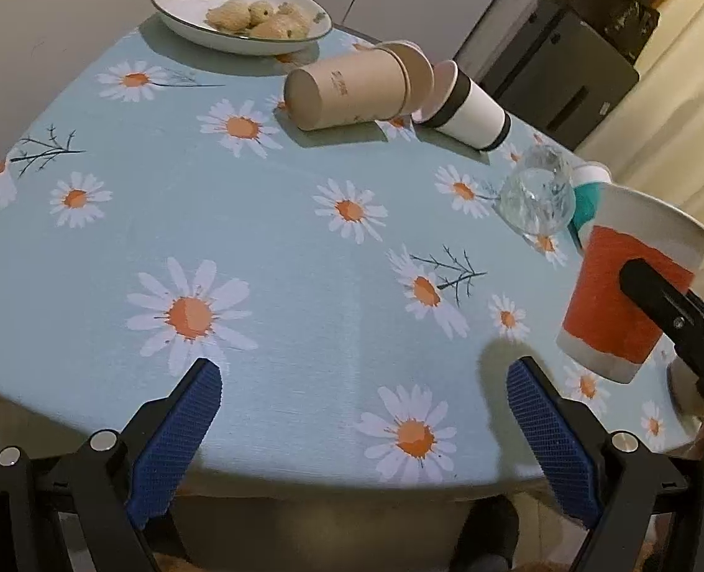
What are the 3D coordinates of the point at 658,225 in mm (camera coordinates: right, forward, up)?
(142, 135, 25)

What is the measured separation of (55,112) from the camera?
0.641ft

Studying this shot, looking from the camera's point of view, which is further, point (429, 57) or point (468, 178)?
point (429, 57)

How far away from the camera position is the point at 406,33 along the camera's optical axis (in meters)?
1.368

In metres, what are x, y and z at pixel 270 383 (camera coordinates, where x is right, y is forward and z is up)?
(-0.040, 0.183, -0.049)

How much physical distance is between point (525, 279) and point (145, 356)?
0.971 ft

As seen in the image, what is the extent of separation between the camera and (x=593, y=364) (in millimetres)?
170

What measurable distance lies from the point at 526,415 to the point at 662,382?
41.3 centimetres

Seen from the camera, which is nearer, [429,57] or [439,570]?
[439,570]

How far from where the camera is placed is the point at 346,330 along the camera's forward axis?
216 millimetres

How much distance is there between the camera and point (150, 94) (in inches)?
9.54

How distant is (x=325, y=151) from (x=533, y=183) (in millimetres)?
235

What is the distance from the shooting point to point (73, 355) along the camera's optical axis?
0.144 m

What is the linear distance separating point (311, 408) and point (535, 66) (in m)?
1.299

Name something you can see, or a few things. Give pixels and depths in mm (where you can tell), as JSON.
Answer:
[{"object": "clear glass", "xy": [539, 193]}, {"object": "brown cup", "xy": [349, 95], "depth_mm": 265}, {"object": "black-and-white cup", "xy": [470, 110], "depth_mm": 338}]

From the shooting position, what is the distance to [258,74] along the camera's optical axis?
0.308m

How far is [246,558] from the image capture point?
0.449 m

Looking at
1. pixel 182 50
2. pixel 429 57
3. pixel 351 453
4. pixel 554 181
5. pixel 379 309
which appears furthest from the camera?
pixel 429 57
